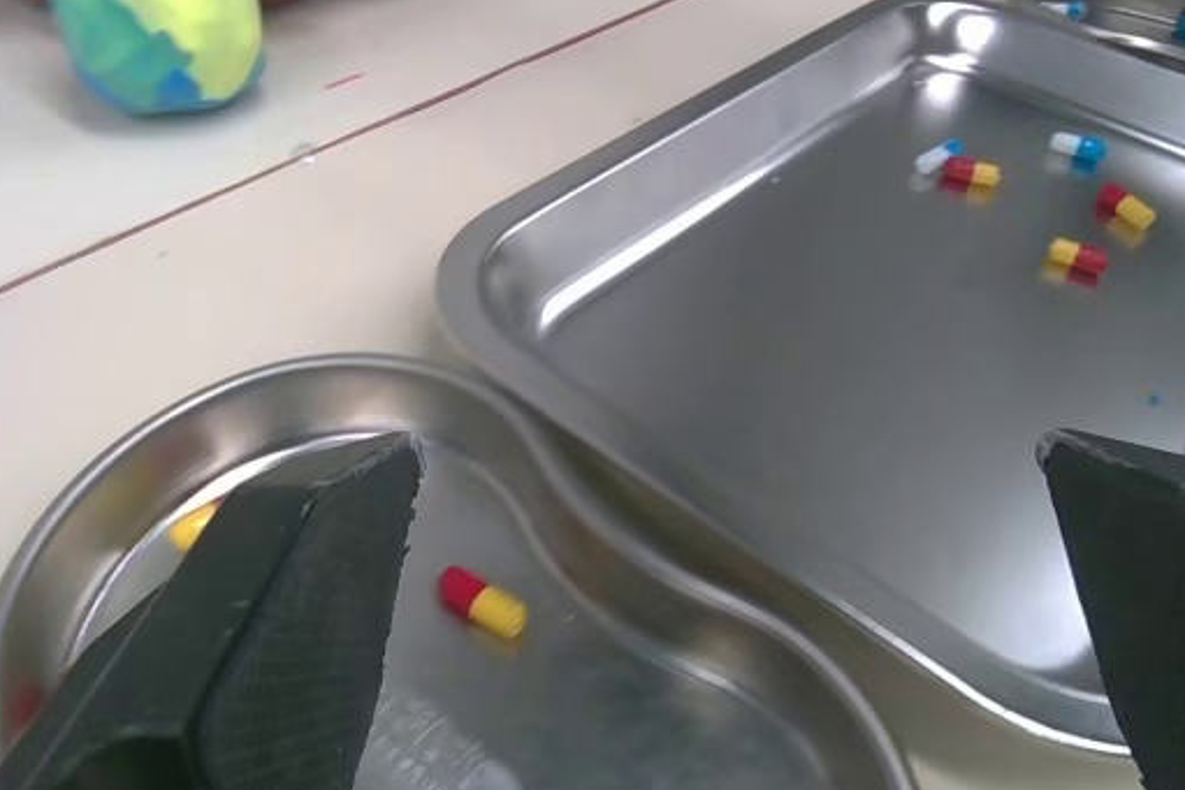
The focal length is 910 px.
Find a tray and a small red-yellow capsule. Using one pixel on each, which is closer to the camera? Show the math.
Tray: at (815, 353), depth ≈ 25.3 cm
Small red-yellow capsule: at (469, 596), depth ≈ 18.6 cm
Depths: 18.6 < 25.3
Answer: small red-yellow capsule
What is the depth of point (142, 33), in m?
0.279
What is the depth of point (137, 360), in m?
0.226
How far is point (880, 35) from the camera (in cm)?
37.3
